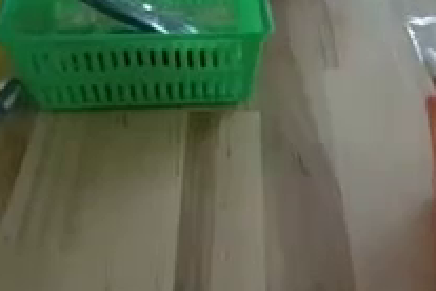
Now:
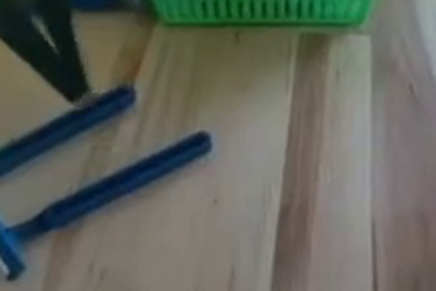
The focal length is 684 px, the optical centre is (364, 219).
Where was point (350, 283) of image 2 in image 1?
out of view
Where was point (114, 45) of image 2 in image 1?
out of view
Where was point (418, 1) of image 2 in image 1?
[305, 73]
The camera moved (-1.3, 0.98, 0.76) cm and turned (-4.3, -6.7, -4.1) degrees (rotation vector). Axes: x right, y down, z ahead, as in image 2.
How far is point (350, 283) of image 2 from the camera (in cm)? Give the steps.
In image 1: out of view, so can't triangulate
Depth ≈ 30.3 cm
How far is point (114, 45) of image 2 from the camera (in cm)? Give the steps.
In image 1: out of view, so can't triangulate
Depth ≈ 40.2 cm
